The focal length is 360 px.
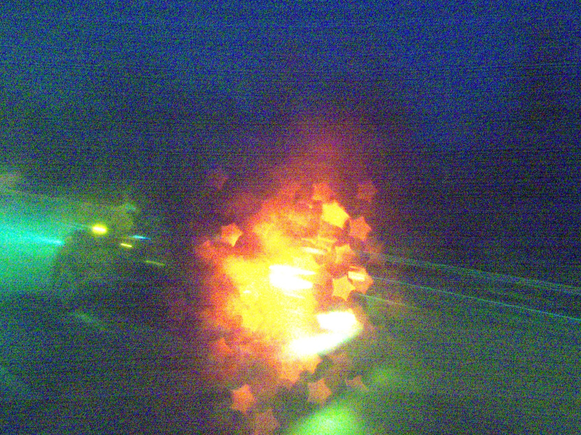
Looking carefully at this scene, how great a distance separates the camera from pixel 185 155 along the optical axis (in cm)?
4379

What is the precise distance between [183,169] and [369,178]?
2208cm

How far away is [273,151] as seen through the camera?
45.3m

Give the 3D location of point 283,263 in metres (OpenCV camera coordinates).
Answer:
(-0.06, 0.37, 2.99)

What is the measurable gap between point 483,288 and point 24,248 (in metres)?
15.9

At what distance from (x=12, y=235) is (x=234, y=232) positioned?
440 inches

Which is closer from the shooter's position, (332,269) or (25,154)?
(332,269)

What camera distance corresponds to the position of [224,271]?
320cm

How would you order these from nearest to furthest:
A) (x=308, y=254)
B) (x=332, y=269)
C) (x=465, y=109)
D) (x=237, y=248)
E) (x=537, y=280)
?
(x=465, y=109)
(x=332, y=269)
(x=308, y=254)
(x=237, y=248)
(x=537, y=280)

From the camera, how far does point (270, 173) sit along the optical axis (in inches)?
1800

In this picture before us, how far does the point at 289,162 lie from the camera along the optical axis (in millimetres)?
47315

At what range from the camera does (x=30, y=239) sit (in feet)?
36.9

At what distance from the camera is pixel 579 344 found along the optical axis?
22.1ft

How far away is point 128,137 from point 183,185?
35.1 ft

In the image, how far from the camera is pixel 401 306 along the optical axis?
8163 mm

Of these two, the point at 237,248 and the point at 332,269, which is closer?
the point at 332,269

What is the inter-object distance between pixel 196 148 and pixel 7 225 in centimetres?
3141

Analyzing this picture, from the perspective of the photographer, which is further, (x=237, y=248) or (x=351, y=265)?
(x=237, y=248)

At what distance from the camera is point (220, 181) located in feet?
165

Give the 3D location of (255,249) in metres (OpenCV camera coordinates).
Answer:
(-0.36, 0.33, 3.73)

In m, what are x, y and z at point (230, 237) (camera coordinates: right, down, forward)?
(-0.58, 0.19, 3.46)

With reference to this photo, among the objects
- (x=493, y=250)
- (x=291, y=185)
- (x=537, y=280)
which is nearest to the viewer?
(x=537, y=280)

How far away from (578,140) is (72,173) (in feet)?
222
